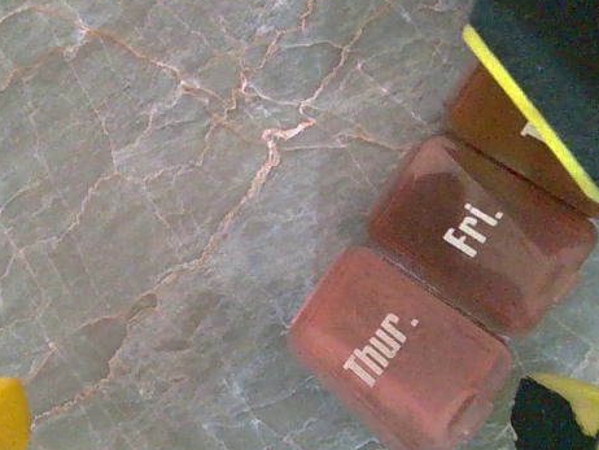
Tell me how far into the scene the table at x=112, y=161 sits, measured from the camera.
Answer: It's about 14.3 cm away.
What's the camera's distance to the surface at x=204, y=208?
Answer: About 13.9 cm from the camera.
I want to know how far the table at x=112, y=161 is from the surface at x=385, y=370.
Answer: It comes to 9.4 cm.
